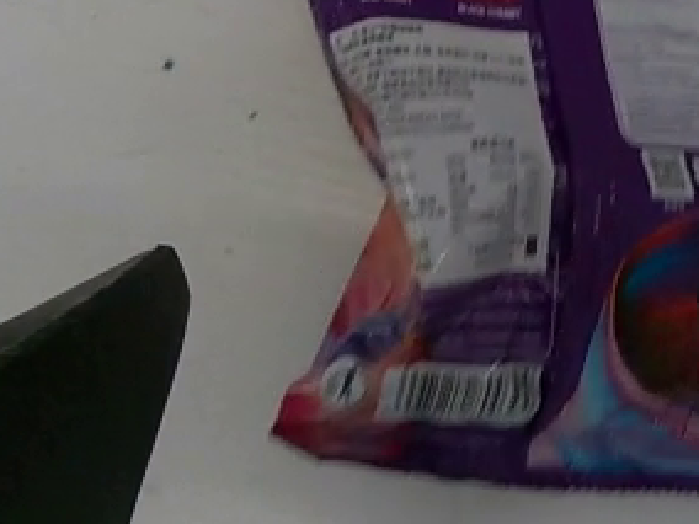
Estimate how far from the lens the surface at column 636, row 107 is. approximately 0.211 metres
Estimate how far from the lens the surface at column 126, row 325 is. approximately 0.132 metres
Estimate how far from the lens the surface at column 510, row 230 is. approximately 0.206 metres
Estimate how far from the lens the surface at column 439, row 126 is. approximately 0.206 metres
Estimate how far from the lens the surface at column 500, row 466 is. approximately 0.225 metres
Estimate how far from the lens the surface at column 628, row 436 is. approximately 0.221 metres
